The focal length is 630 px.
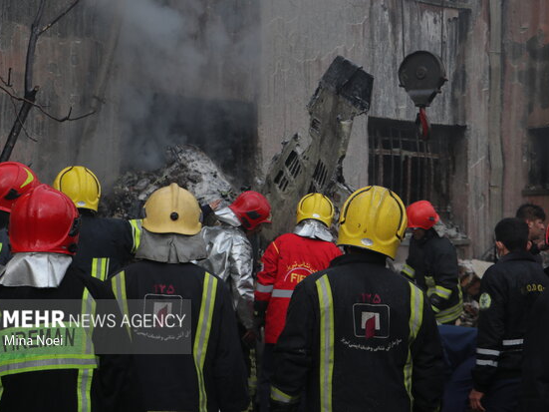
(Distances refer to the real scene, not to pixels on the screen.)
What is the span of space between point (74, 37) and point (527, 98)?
8.02m

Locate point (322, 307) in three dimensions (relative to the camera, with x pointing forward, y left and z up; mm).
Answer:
(2661, -201, -426)

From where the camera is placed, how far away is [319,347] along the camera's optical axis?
8.76 ft

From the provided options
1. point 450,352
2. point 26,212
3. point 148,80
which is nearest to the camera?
point 26,212

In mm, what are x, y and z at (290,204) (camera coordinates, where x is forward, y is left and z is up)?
(7311, -184, 23)

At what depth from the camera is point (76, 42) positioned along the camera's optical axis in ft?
26.1

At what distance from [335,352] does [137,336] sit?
2.95 feet

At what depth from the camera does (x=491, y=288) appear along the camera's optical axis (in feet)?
12.9

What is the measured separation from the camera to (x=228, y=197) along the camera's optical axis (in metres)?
7.89

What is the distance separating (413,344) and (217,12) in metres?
7.11

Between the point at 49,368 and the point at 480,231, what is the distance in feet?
33.1

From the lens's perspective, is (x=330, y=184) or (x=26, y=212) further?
(x=330, y=184)

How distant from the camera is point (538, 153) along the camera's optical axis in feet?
38.3

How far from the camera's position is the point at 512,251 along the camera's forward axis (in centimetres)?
405

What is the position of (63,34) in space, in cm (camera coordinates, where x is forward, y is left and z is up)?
(787, 261, 212)

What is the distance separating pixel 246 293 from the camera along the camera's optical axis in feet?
15.8

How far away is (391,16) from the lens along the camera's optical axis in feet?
33.8

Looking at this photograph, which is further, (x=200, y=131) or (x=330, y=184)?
(x=200, y=131)

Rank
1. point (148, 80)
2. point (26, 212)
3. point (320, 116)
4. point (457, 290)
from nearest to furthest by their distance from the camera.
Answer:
point (26, 212)
point (457, 290)
point (320, 116)
point (148, 80)

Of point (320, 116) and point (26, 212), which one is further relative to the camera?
point (320, 116)

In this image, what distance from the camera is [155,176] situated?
328 inches

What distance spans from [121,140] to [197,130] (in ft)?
3.59

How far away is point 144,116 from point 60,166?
1362 millimetres
